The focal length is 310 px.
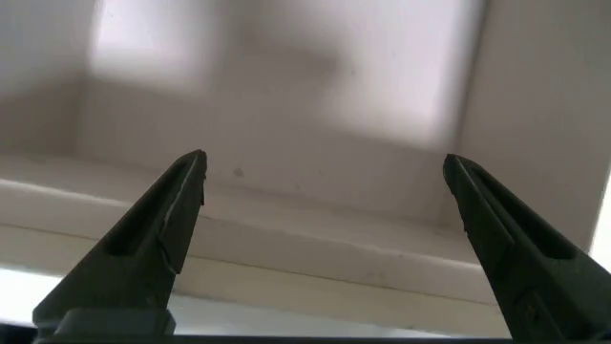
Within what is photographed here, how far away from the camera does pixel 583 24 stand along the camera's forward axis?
172mm

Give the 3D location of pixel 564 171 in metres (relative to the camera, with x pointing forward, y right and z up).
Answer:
(0.170, 0.144, 0.000)

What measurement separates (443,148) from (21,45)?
1.054ft

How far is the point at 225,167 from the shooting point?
27.4 cm

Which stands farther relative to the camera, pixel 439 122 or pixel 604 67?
pixel 439 122

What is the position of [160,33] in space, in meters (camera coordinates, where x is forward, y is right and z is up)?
(0.262, -0.121, 0.117)

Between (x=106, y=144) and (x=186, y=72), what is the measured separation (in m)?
0.092

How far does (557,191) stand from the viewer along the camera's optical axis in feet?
0.565

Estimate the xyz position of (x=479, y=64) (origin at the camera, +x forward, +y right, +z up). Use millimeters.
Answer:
(261, 149, 91)

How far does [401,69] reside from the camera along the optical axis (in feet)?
0.911

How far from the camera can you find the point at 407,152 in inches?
11.23

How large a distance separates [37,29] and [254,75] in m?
0.147

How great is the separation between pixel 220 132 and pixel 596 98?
0.823ft

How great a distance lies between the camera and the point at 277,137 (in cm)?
27.6

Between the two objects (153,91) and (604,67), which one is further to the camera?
(153,91)

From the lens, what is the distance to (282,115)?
0.275m

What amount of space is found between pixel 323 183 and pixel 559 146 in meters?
0.169

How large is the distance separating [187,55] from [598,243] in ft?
0.981

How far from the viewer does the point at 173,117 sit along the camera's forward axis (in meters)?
0.268

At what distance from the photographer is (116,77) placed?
26.0 cm

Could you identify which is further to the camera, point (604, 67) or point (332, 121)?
point (332, 121)
